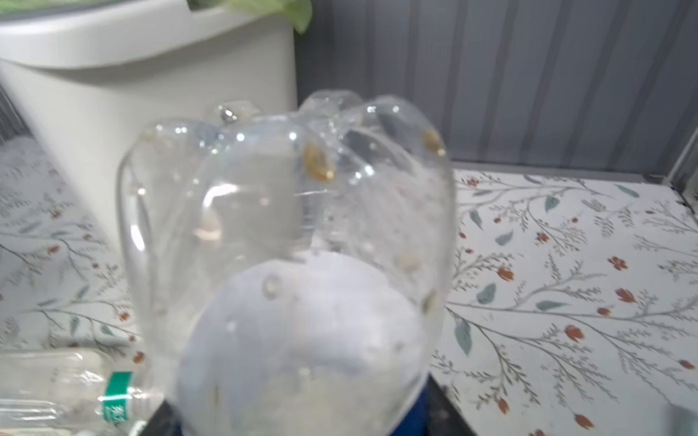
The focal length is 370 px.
How much distance separates the camera from the spot at (x=94, y=60) in cm?
17.4cm
what depth is the spot at (x=559, y=137) at
I need it in cm.
54.2cm
depth from camera for the spot at (x=454, y=204)
I need it in cm.
49.4cm
What depth does the camera see the spot at (x=579, y=315) at in cm?
39.1cm
Which lies at the greater depth: the spot at (x=27, y=289) or the spot at (x=35, y=426)?
The spot at (x=27, y=289)
does the camera sit more than 90cm from the spot at (x=591, y=254)
(yes/no)
No
Please determine how far apart the spot at (x=591, y=254) and the spot at (x=454, y=204) are. I need it in cm.
14.8cm
